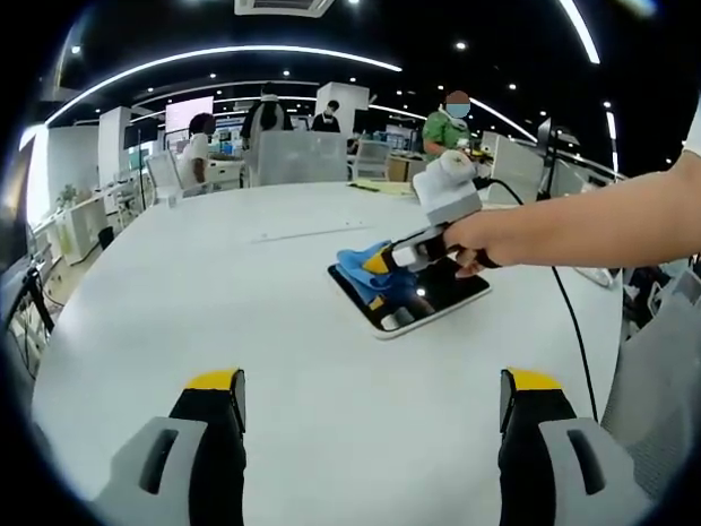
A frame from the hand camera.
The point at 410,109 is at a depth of 16.8 ft.
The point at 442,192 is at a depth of 0.8 ft.
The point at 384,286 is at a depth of 1.0 ft.
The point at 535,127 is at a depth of 13.1 ft.
